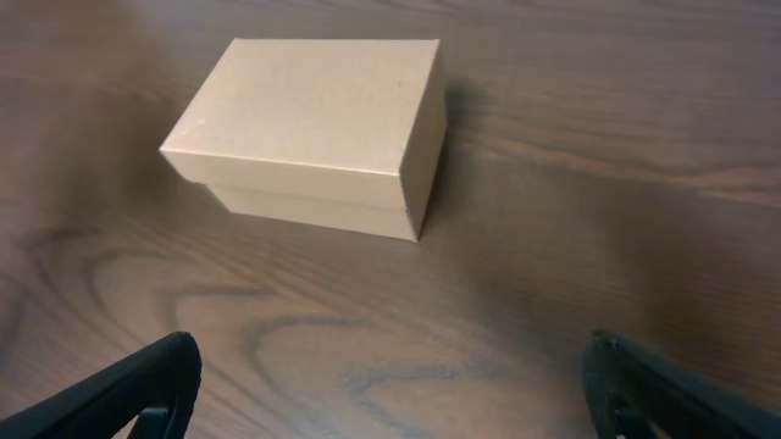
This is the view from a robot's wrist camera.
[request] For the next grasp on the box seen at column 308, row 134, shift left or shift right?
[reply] Left.
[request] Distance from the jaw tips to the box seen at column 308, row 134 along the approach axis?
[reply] About 20.8 centimetres.
